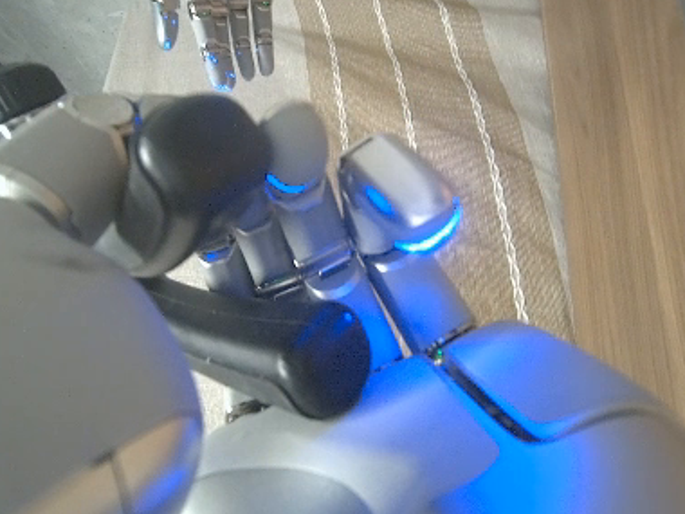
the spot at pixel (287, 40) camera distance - 84 centimetres
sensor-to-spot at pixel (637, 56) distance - 44 centimetres
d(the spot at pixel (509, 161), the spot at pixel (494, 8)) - 34 centimetres
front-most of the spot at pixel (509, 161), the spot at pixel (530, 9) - the spot at pixel (509, 161)
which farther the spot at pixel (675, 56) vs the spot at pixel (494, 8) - the spot at pixel (494, 8)
